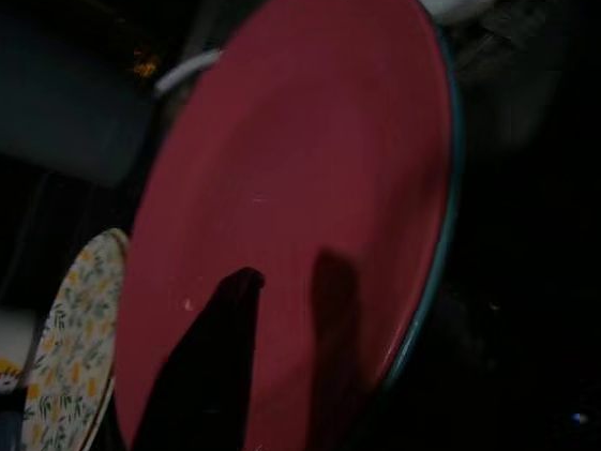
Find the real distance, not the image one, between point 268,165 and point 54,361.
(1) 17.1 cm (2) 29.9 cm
2
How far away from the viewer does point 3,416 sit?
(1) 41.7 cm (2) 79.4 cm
1
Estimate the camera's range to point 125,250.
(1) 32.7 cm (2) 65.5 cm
1
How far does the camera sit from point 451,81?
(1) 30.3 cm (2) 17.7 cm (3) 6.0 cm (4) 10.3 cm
4
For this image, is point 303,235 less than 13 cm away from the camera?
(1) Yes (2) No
2
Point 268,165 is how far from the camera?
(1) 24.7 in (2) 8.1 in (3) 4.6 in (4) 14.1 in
2
